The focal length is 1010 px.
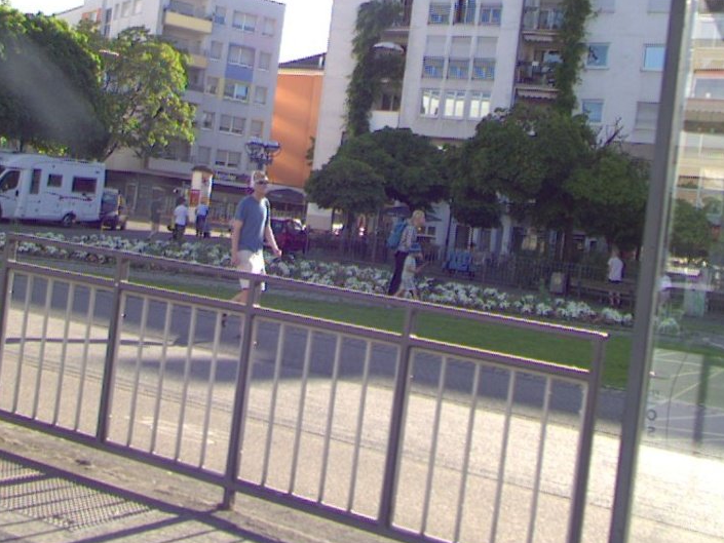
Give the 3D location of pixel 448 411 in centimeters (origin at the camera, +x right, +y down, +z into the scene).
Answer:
(72, 116, 897)

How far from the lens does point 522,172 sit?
30226mm

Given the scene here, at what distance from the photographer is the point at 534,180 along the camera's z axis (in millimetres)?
30227

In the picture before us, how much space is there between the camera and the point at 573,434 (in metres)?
8.86

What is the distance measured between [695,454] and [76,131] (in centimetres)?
3505

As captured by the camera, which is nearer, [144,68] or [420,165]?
[420,165]

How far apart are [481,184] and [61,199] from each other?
16866mm

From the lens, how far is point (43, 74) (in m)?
38.5

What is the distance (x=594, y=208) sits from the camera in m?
34.0

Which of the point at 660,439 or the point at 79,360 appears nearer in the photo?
the point at 79,360

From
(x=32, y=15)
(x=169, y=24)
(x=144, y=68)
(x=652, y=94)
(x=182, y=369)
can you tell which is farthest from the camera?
(x=169, y=24)

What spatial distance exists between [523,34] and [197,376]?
47.5 metres

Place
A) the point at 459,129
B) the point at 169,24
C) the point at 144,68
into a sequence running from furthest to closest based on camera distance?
the point at 169,24 → the point at 144,68 → the point at 459,129

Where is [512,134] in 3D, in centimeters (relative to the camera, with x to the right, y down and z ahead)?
(441, -392, 3040)

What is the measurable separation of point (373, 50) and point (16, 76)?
2423 cm

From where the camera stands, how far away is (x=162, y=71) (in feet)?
225

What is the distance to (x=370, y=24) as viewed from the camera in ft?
186

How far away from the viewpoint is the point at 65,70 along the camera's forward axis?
39784 mm

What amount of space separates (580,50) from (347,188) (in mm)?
21131

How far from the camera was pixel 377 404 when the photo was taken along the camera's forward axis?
28.2 ft

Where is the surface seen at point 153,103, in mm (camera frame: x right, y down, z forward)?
(-14488, -11195, 68510)

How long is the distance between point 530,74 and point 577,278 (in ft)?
81.4

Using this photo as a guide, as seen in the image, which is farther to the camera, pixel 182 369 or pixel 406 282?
pixel 406 282
